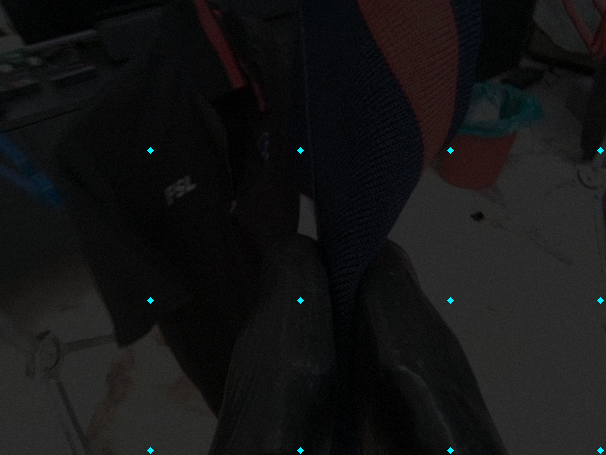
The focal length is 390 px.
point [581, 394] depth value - 0.751 metres
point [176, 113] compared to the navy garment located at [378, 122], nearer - The navy garment located at [378, 122]
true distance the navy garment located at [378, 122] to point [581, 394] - 0.931 metres
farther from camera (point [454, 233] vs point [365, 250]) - Point [454, 233]
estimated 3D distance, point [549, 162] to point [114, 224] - 1.361 metres
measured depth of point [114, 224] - 0.332 metres
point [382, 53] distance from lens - 0.066 metres
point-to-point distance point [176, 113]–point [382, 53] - 0.324 metres
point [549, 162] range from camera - 1.262 metres
